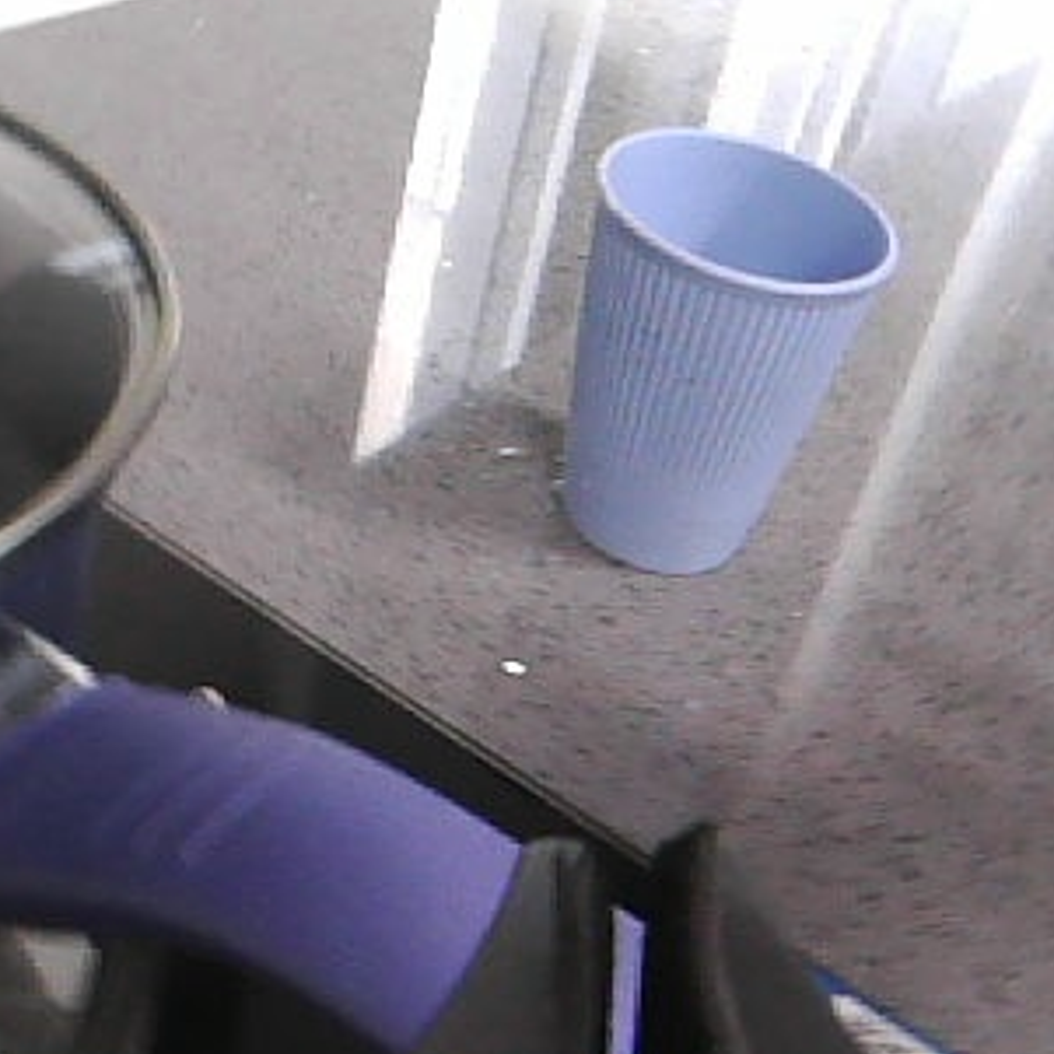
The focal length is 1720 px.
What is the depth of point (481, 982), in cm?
9.2
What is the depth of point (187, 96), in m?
0.66
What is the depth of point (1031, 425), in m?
0.63
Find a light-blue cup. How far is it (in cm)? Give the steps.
Location: (730, 404)
Opposite edges: (701, 567), (757, 143)
Apparent size = √((757 - 701)² + (567 - 143)²) = 428 px
Actual size ≈ 12.4 cm
Depth = focal length × actual size / apparent size = 1720 × 12.4 / 428 = 49.8 cm
